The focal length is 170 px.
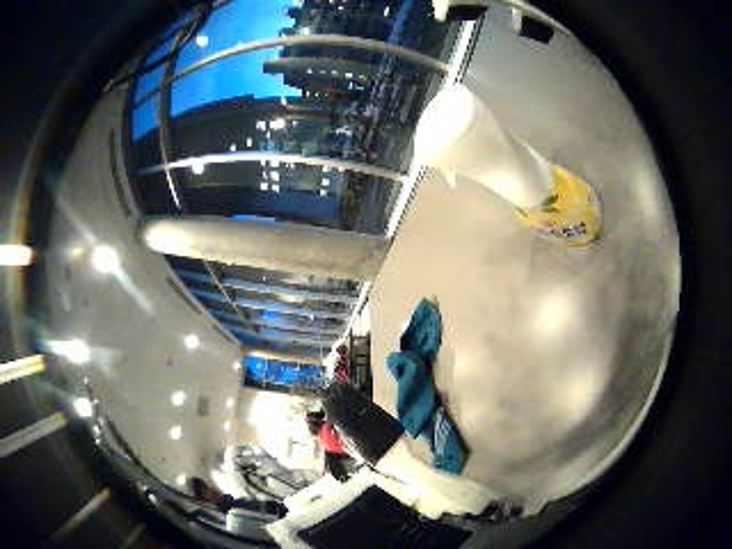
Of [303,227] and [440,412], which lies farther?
[303,227]

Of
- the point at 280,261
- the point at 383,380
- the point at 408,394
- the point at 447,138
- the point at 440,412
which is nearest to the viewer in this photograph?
the point at 447,138

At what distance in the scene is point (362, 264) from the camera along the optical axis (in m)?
1.899

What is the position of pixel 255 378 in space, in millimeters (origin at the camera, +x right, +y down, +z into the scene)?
(-3967, 3884, 4906)

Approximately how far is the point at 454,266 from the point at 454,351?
8.01 inches

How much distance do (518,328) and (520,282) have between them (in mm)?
74

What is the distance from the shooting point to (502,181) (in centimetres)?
9.5

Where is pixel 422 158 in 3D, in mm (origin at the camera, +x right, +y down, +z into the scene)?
(37, -73, 98)

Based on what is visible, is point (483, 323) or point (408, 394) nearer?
point (483, 323)

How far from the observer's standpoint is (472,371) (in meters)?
0.279

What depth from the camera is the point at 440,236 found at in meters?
0.474

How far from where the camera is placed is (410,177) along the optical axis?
1661 millimetres

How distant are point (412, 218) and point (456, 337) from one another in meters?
0.488

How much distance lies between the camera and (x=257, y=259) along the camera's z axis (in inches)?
68.17

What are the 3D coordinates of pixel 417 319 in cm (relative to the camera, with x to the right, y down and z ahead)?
(15.0, 13.8, 47.5)

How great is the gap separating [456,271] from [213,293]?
16.785 feet

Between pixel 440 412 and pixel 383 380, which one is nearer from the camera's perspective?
pixel 440 412

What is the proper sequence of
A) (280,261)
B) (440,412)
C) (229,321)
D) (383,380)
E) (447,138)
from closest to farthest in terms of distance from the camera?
(447,138), (440,412), (383,380), (280,261), (229,321)

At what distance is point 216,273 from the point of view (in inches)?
112.89

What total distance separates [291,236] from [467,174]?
185.6 centimetres

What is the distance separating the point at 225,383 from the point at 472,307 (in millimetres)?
6498

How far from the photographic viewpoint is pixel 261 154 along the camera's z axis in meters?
1.419

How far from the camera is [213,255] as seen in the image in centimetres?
162.7
